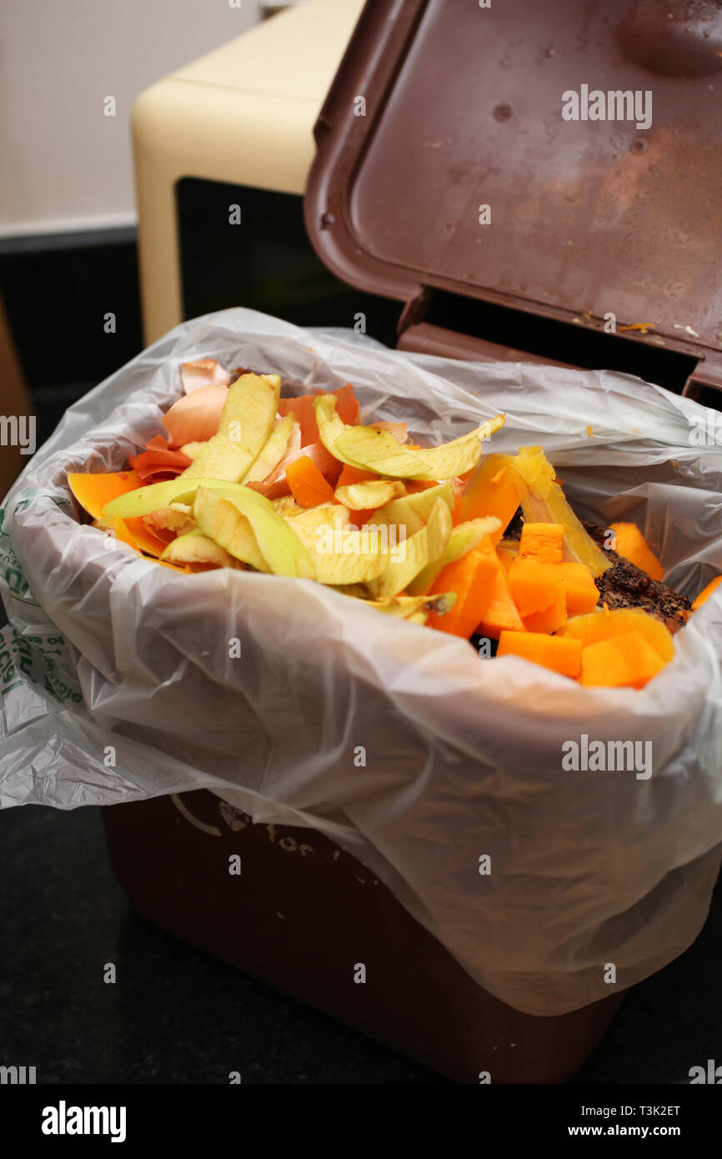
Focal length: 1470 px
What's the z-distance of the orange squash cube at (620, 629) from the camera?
Measured from the camera, the orange squash cube at (620, 629) is 557mm away.
